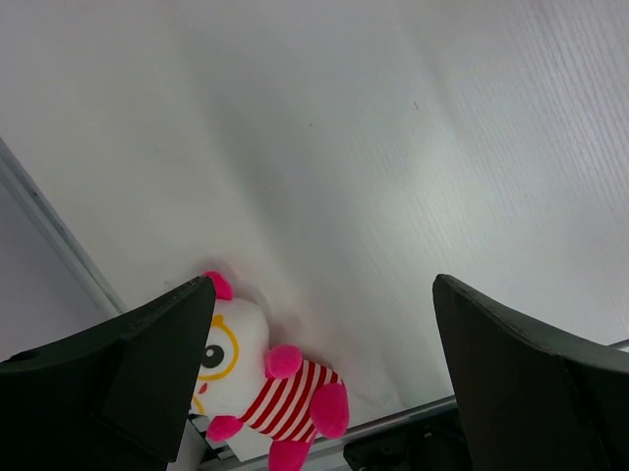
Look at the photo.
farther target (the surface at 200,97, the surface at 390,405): surface at 390,405
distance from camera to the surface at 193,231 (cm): 36.6
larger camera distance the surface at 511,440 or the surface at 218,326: surface at 218,326
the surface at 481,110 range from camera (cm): 29.5
